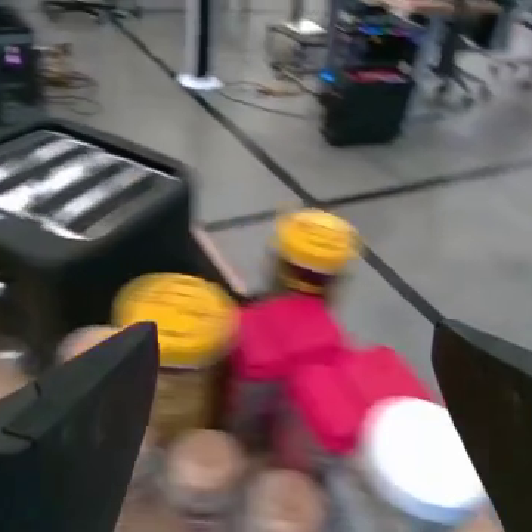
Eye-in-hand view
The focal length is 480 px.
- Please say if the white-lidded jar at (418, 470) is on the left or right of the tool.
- That's right.
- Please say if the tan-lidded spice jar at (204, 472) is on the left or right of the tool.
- That's left.
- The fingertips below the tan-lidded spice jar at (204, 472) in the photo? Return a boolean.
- False.
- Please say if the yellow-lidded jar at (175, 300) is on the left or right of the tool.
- That's left.
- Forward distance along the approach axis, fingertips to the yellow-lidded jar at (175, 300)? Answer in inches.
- Close to 4.4 inches.
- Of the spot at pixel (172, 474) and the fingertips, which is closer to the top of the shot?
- The fingertips are closer to the top edge than the spot at pixel (172, 474).
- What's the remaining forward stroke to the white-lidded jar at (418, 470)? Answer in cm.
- Approx. 4.1 centimeters.
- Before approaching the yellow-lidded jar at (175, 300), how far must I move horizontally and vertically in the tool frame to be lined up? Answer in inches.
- The gripper should go 1.8 inches left and 1.6 inches down.
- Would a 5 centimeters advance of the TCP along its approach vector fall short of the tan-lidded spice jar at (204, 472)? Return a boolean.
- true
